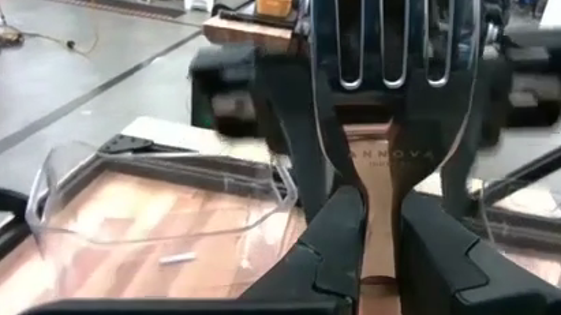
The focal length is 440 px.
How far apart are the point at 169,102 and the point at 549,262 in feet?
9.505

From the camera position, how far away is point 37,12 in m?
4.683

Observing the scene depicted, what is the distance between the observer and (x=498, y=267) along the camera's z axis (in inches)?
2.48

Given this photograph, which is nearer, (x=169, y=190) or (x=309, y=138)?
(x=309, y=138)

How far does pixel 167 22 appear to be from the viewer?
507.9 centimetres

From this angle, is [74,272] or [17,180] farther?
[17,180]

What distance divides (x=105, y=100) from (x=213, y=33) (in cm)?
173.2

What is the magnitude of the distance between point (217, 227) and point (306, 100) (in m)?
0.423

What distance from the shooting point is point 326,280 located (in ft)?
0.206

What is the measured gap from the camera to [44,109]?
289.1cm

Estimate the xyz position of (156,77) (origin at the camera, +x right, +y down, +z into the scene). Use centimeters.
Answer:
(-96.6, -63.8, 358.2)

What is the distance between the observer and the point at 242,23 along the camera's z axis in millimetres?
1722

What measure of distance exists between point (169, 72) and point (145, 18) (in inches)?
68.35

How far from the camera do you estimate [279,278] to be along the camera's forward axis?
65 millimetres

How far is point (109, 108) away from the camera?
300.9cm

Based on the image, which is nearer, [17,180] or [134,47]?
[17,180]

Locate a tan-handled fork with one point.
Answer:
(391, 34)

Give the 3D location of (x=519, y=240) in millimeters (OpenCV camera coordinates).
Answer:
(346, 122, 610)
